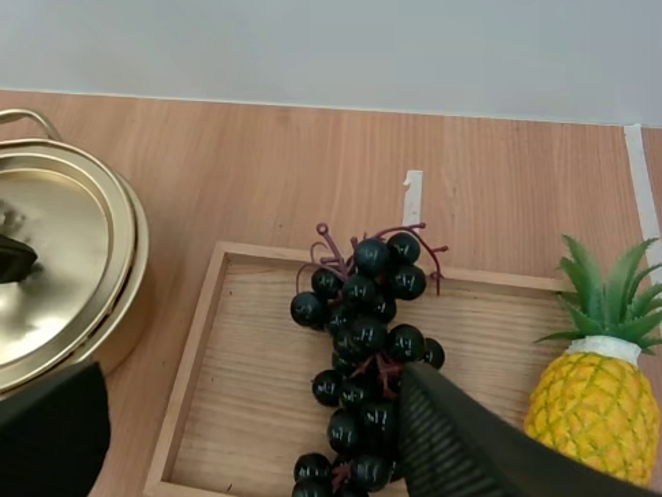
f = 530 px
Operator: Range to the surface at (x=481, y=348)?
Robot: ~32.6 cm
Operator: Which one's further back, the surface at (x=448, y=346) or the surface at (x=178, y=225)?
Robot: the surface at (x=178, y=225)
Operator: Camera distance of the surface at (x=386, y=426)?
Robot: ~26.6 cm
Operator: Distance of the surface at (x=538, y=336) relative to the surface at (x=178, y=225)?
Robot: ~25.9 cm
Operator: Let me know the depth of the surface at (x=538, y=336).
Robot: ~32.7 cm
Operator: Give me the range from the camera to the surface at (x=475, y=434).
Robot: ~8.2 cm
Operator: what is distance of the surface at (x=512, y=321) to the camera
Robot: ~33.3 cm
